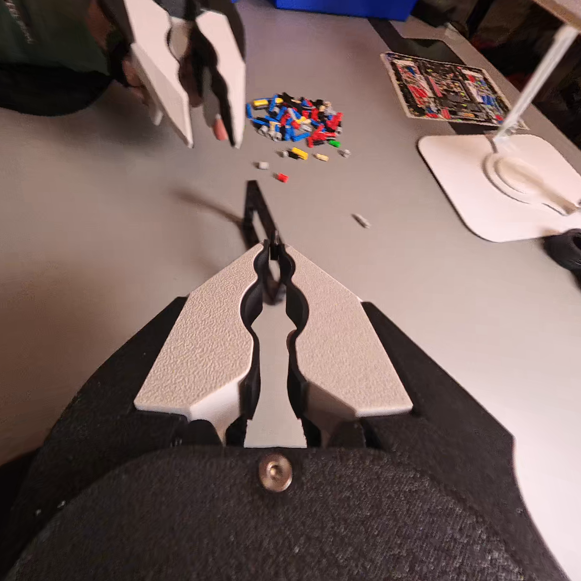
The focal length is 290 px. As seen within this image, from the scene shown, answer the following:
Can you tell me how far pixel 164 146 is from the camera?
28.6cm

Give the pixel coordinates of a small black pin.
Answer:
(274,244)

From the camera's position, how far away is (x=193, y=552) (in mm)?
43

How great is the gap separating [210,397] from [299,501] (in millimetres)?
28

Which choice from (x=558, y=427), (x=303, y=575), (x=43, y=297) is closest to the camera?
(x=303, y=575)

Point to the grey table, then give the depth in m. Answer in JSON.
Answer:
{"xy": [83, 262], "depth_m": 0.220}

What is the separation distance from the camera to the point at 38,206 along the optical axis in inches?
9.11

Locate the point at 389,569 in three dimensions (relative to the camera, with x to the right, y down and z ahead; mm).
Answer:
(13, 38, 43)

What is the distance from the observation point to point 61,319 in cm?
20.0

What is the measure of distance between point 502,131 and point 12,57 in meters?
0.57

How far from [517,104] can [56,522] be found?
50.8cm

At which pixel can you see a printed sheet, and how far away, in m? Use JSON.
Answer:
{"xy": [446, 88], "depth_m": 0.448}

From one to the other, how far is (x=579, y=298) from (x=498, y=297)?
9.5 cm

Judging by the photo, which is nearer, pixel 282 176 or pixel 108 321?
pixel 108 321

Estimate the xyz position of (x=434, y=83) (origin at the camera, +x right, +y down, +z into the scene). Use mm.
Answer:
(229, -334, 448)

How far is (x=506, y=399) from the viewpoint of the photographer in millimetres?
245

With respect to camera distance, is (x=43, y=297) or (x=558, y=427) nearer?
(x=43, y=297)

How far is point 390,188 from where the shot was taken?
12.80 inches

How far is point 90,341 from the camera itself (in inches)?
7.81

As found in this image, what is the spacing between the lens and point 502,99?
46.4cm
